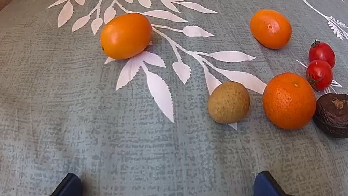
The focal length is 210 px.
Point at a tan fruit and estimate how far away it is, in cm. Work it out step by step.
Position in the image: (228, 101)
Edges: (228, 123), (229, 81)
Span in pixels = √((229 − 228)² + (123 − 81)²) = 42 px
Real span ≈ 2.6 cm
Distance from the camera = focal length × real span ÷ span in pixels = 210 × 2.6 ÷ 42 = 13.0 cm
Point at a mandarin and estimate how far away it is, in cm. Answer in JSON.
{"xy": [289, 100], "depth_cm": 11.6}
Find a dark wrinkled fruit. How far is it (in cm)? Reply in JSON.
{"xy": [337, 115], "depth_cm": 11.4}
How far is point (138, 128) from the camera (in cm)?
13.2
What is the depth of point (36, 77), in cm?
15.7
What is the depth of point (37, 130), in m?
0.13
